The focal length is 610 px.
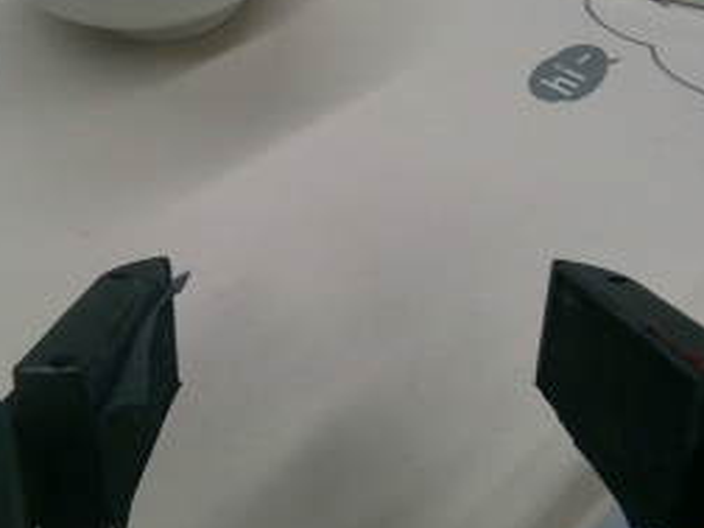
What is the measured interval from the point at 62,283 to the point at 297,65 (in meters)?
0.101

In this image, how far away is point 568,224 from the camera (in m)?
0.168

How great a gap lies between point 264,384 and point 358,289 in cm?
3.4

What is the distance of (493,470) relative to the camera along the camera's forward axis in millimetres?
134

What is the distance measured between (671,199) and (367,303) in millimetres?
90

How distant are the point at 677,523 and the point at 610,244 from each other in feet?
0.330

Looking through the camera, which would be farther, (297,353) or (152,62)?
(152,62)

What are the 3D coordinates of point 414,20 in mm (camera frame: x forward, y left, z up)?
(210, -21, 83)

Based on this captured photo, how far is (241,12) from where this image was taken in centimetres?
21.1

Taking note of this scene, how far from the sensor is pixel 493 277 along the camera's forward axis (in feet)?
0.522

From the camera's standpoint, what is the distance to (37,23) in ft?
0.676

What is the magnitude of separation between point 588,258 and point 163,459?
117 millimetres

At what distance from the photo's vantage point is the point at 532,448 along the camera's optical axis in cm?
13.6

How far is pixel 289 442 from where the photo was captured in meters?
0.135

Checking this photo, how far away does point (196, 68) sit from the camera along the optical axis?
0.196 m

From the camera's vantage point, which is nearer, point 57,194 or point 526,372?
point 526,372

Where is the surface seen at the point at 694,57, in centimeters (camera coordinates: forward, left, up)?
(20.3, -10.9, 6.6)

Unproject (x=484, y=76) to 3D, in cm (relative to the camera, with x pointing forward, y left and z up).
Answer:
(19.7, -4.2, 5.9)

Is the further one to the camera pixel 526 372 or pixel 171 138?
pixel 171 138

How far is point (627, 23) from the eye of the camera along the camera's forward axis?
211 millimetres

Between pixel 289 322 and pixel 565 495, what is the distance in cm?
7.2

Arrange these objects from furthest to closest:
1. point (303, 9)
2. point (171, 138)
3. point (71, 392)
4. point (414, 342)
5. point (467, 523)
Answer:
point (303, 9)
point (171, 138)
point (414, 342)
point (467, 523)
point (71, 392)

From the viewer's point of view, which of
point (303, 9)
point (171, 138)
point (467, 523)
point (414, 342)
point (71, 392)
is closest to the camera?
point (71, 392)
